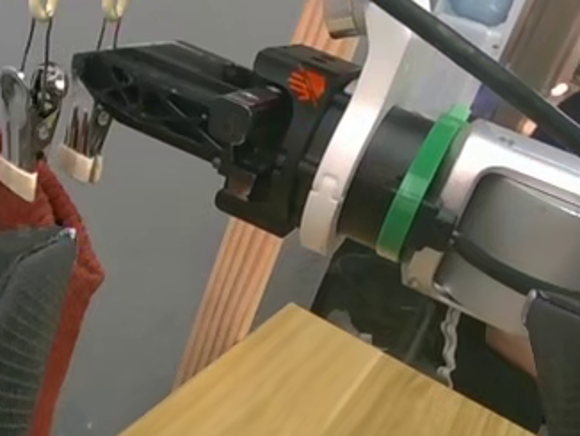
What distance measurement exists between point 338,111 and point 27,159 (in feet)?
0.34

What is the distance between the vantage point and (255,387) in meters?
0.53

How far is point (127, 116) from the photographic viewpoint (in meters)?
0.24

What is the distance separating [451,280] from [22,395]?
17.0cm

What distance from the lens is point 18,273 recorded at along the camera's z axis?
0.254ft

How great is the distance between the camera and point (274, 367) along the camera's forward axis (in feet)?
1.83

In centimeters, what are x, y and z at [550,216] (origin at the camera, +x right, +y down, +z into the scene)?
(7.5, 0.0, 20.6)

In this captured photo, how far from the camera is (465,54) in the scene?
6.44 inches

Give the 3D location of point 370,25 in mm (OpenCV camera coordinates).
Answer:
(24, -58, 216)

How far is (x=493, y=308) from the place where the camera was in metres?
0.23

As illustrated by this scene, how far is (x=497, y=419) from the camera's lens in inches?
21.47

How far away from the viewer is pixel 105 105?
0.767 ft

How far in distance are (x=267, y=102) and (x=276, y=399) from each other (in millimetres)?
351

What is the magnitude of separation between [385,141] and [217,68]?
6.1 cm

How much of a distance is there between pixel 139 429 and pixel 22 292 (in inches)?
16.06

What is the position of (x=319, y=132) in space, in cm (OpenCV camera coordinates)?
(0.9, -2.7, 22.6)

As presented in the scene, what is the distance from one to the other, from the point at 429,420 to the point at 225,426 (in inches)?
6.23

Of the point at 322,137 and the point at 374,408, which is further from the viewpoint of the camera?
the point at 374,408

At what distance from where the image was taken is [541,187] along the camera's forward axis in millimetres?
209
